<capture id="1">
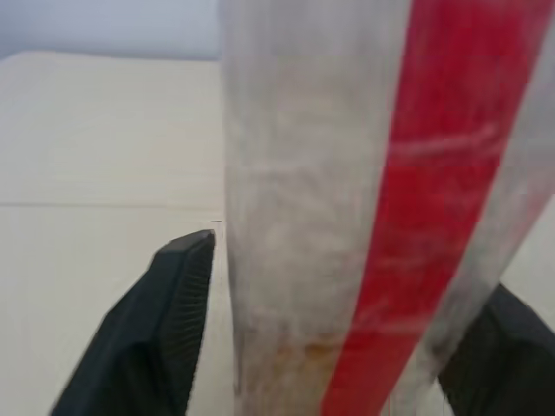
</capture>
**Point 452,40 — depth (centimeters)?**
7.0

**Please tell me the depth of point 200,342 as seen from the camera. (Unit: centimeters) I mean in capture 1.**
7.4

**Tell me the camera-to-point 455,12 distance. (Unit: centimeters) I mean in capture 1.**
6.8

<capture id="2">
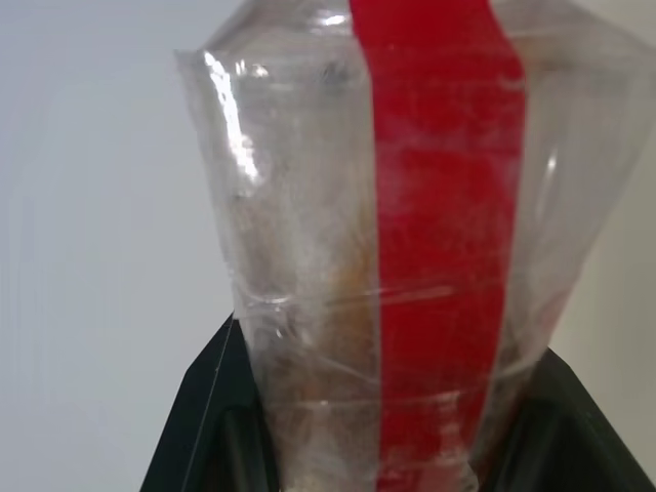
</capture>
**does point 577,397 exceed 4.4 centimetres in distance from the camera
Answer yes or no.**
Yes

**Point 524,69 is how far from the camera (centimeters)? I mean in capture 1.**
6.8

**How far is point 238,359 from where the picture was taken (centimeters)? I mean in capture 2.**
6.7

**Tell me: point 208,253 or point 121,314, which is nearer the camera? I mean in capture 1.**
point 121,314

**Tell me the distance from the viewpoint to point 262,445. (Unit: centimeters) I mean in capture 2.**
6.5

